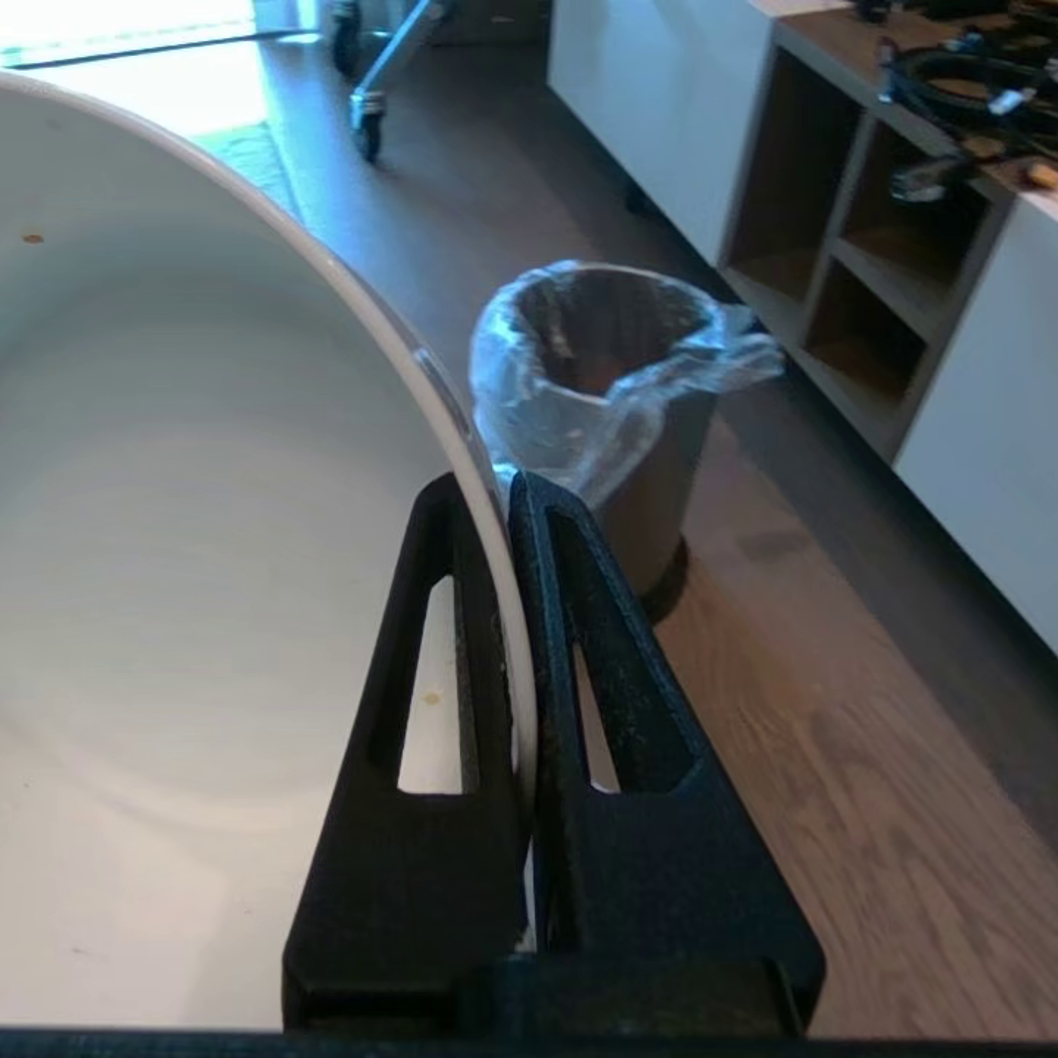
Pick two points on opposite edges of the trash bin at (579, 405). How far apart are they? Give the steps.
True size ~ 23.0 cm
Endpoints: (472, 356), (696, 460)
Size in the image = sqrt((696 - 472)**2 + (460 - 356)**2) = 247 px
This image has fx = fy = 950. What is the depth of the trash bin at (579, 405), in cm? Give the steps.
Distance from the camera = focal length * true size / size in the image = 950 * 23.0 / 247 = 88.5 cm
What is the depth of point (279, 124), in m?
1.744
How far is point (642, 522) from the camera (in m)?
0.911
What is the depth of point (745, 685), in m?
0.934
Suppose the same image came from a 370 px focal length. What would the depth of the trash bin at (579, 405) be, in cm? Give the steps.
Distance from the camera = focal length * true size / size in the image = 370 * 23.0 / 247 = 34.5 cm
